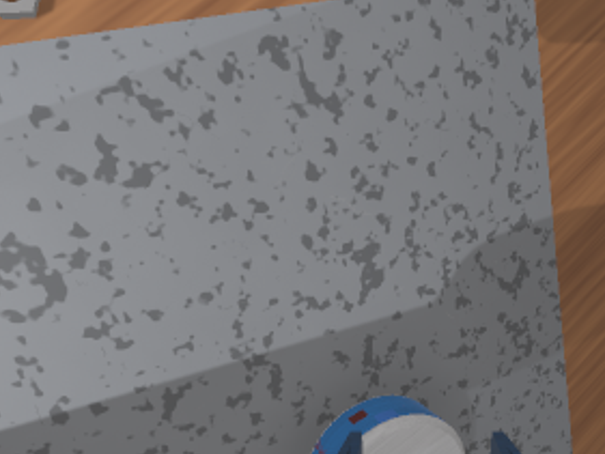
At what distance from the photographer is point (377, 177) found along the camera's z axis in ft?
0.820

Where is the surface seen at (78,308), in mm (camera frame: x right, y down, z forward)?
(-85, 34, 214)

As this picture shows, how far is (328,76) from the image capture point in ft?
0.781

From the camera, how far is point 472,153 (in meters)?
0.266

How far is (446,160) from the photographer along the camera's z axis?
0.261 m

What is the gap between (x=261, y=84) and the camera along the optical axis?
0.230 m

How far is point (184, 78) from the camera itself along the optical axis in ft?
0.723

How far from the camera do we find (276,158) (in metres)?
0.234

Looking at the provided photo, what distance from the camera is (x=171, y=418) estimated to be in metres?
0.228

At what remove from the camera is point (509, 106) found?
0.271 metres
